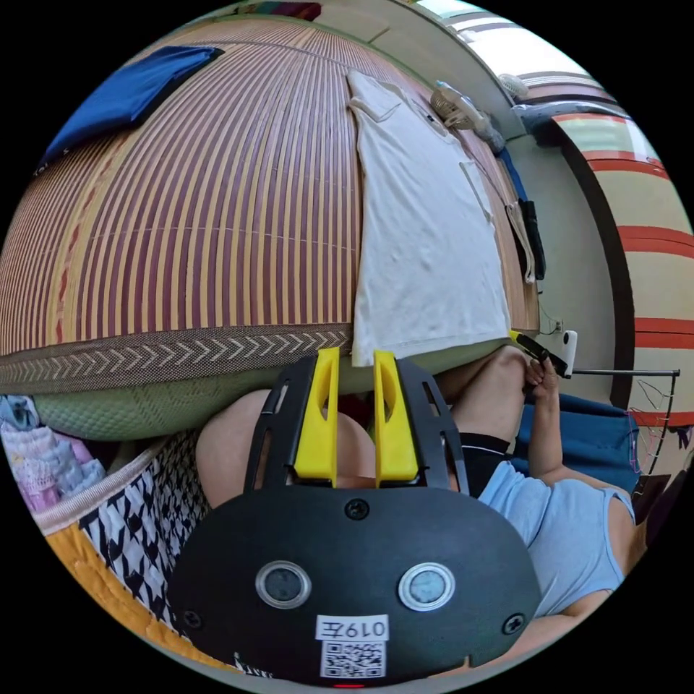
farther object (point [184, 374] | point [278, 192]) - Point [278, 192]
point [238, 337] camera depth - 160 millimeters
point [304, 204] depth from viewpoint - 186 millimeters
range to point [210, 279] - 141 millimeters
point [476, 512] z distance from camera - 42 millimeters
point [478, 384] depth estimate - 639 millimeters
